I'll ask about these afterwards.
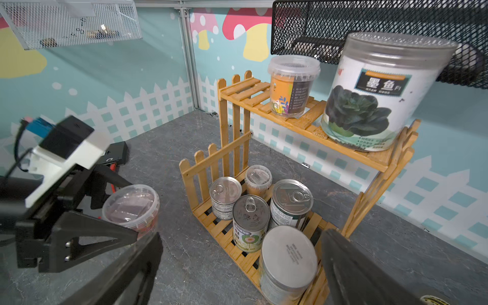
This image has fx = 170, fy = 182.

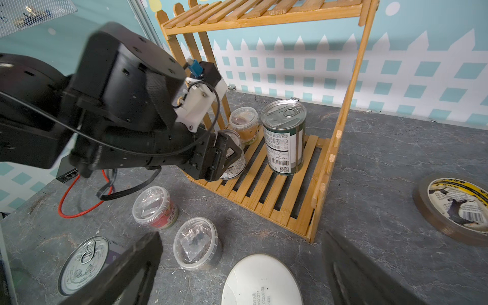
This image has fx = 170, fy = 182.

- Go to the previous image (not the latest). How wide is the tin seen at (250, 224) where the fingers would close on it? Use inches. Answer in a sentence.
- The real-world width of the tin seen at (250, 224) is close to 2.7 inches.
